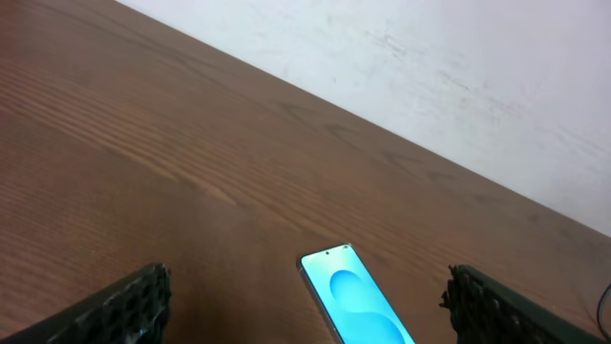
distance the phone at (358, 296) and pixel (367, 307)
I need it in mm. 11
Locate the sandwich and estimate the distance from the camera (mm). sandwich not found
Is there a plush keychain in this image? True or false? false
